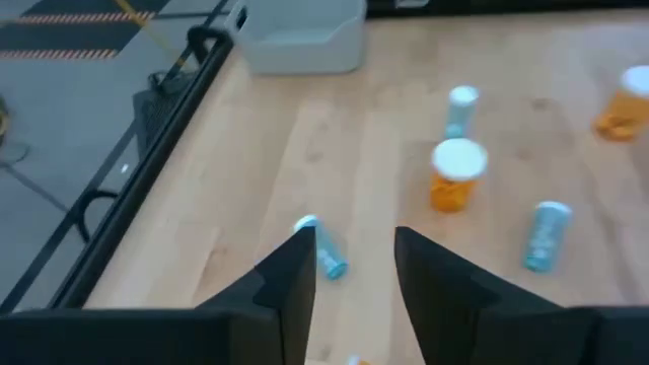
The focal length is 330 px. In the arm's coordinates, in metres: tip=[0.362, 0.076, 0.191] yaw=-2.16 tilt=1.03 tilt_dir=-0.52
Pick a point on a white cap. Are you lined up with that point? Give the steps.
White cap: at (458, 158)
Spot straight below the gripper: (373, 363)
Error right in the picture ≈ 0.090 m
Error up in the picture ≈ 0.146 m
Picture right, in the arm's axes = (cos(yaw), sin(yaw)) = (cos(-2.16), sin(-2.16)) = (-0.556, -0.831)
Picture up, in the arm's axes = (-sin(yaw), cos(yaw)) = (0.831, -0.556)
Move = error right × picture right + error up × picture up = 0.090 × (-0.556, -0.831) + 0.146 × (0.831, -0.556) = (0.071, -0.156) m
Goal = tip + move = (0.362, 0.076) + (0.071, -0.156) = (0.433, -0.080) m
Length of the move = √(0.071² + (-0.156)²) = 0.171 m
Lined up (within 0.02 m)? 0.171 ≥ 0.02, so no
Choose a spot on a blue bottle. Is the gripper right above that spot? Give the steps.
Blue bottle: at (332, 263)
Spot straight below the gripper: (373, 363)
Error right in the picture ≈ -0.029 m
Error up in the picture ≈ 0.080 m
Picture right, in the arm's axes = (cos(yaw), sin(yaw)) = (cos(-2.16), sin(-2.16)) = (-0.556, -0.831)
Picture up, in the arm's axes = (-sin(yaw), cos(yaw)) = (0.831, -0.556)
Move = error right × picture right + error up × picture up = -0.029 × (-0.556, -0.831) + 0.080 × (0.831, -0.556) = (0.083, -0.020) m
Goal = tip + move = (0.362, 0.076) + (0.083, -0.020) = (0.445, 0.056) m
Length of the move = √(0.083² + (-0.020)²) = 0.085 m
Lined up (within 0.02 m)? 0.085 ≥ 0.02, so no
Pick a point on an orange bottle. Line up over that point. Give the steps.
Orange bottle: at (623, 118)
Spot straight below the gripper: (373, 363)
Error right in the picture ≈ 0.279 m
Error up in the picture ≈ 0.212 m
Picture right, in the arm's axes = (cos(yaw), sin(yaw)) = (cos(-2.16), sin(-2.16)) = (-0.556, -0.831)
Picture up, in the arm's axes = (-sin(yaw), cos(yaw)) = (0.831, -0.556)
Move = error right × picture right + error up × picture up = 0.279 × (-0.556, -0.831) + 0.212 × (0.831, -0.556) = (0.021, -0.350) m
Goal = tip + move = (0.362, 0.076) + (0.021, -0.350) = (0.383, -0.274) m
Length of the move = √(0.021² + (-0.350)²) = 0.351 m
Lined up already (within 0.02 m)? 0.351 ≥ 0.02, so no
